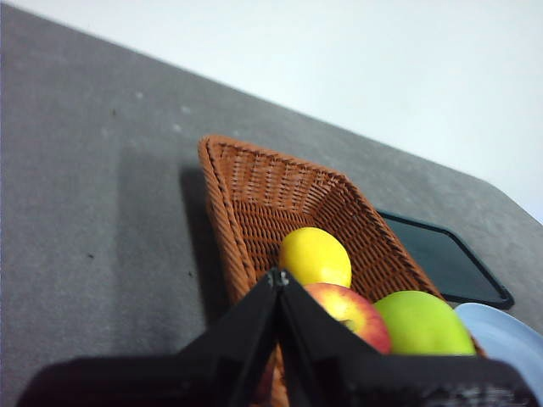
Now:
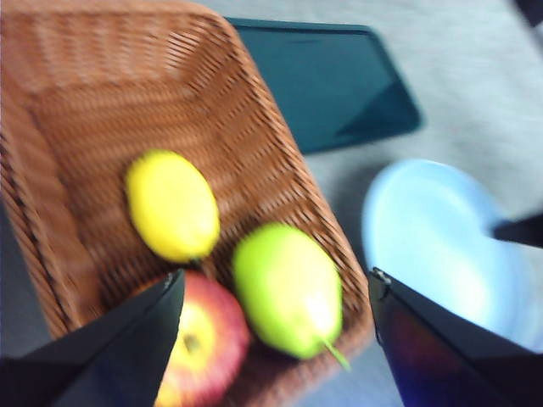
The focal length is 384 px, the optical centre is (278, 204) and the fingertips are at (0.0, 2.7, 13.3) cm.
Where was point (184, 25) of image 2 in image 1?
[323, 180]
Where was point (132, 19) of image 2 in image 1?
[292, 168]
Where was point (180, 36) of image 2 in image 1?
[318, 186]
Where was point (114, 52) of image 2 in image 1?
[275, 187]
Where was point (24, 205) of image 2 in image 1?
[231, 223]
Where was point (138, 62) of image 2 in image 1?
[287, 198]
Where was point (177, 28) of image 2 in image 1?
[318, 181]
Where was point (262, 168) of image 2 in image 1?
[376, 269]
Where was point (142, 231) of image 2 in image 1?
[293, 267]
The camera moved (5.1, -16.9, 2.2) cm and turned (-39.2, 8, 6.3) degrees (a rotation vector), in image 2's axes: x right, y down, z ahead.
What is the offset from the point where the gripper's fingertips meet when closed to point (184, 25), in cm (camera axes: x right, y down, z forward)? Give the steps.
In image 1: (323, 180)
Lens distortion: small
Corrected for the turn = (323, 180) rotated by (39.2, -8, -6.3) degrees = (251, -154)
Parallax in y = -154 - 25 = -179 px
Pixels from centre = -154 - 204 = -358 px
Depth = (focal length · move down - pixels from centre · move ahead) / parallax = (384 · (-16.9) - (-358) · 2.2) / (-179) = (-6489.6 - (-787.6)) / (-179) = -5702 / (-179) = 31.9 cm
Right of the camera = (x - centre x) · depth / focal length = (184 - 278) · 31.9 / 384 = -7.8 cm
Down from the camera = (y - centre y) · depth / focal length = (25 - 204) · 31.9 / 384 = -14.9 cm
From the fingertips = (right, down, depth) - fingertips = (-7.8, -14.9, 31.9) - (0.0, 2.7, 13.3) = (-7.8, -17.6, 18.6) cm
Between the fingers? no
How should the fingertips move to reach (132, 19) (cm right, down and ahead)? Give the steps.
In image 1: (292, 168)
Lens distortion: small
Corrected for the turn = (292, 168) rotated by (39.2, -8, -6.3) degrees = (206, -174)
Parallax in y = -174 - 19 = -193 px
Pixels from centre = -174 - 204 = -378 px
Depth = (focal length · move down - pixels from centre · move ahead) / parallax = (384 · (-16.9) - (-378) · 2.2) / (-193) = (-6489.6 - (-831.6)) / (-193) = -5658 / (-193) = 29.3 cm
Right of the camera ≈ -11.0 cm
Down from the camera ≈ -14.0 cm
From the fingertips = (right, down, depth) - fingertips = (-11.0, -14.0, 29.3) - (0.0, 2.7, 13.3) = (-11.0, -16.7, 16.0) cm
Between the fingers? no
